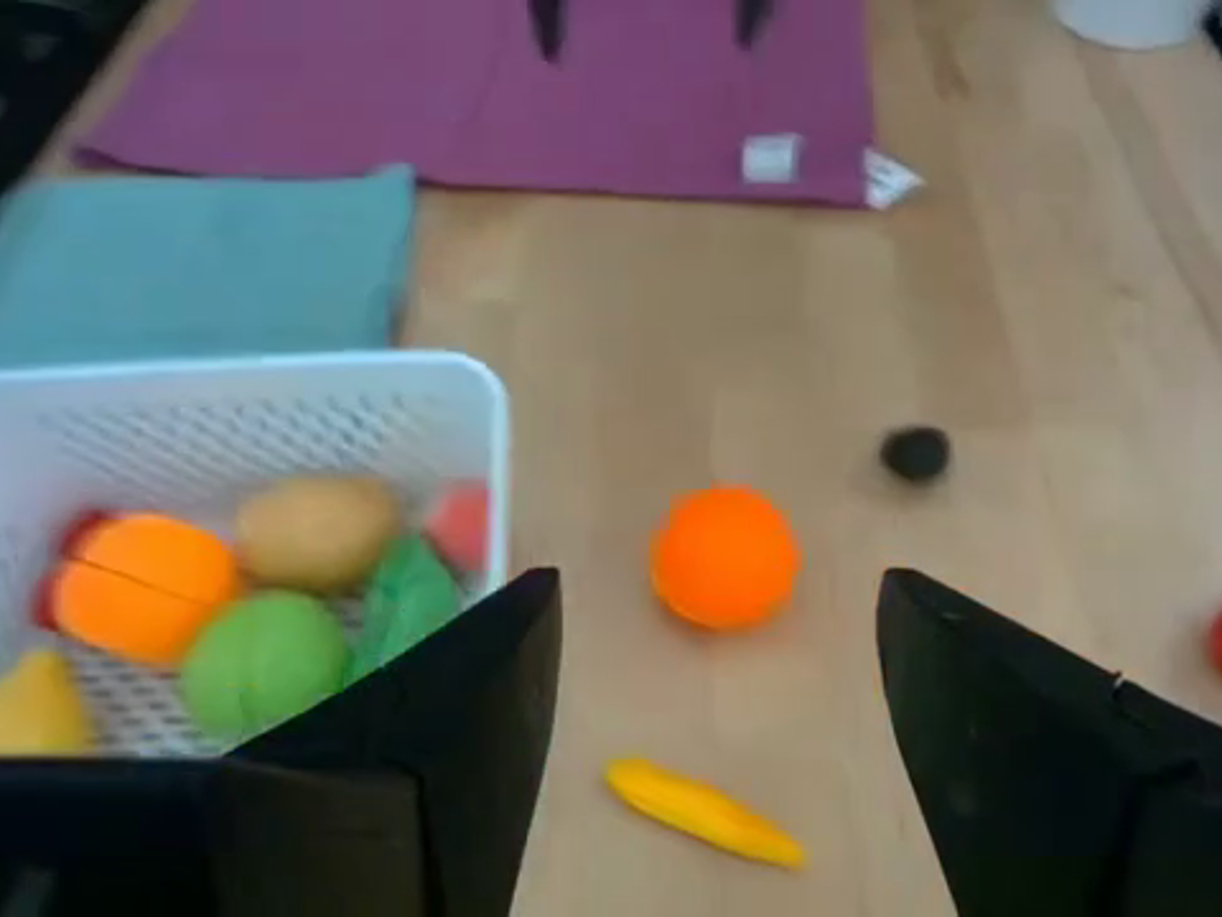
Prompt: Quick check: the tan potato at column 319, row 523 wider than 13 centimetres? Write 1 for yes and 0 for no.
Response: 0

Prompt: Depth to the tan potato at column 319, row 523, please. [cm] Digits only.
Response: 28.8

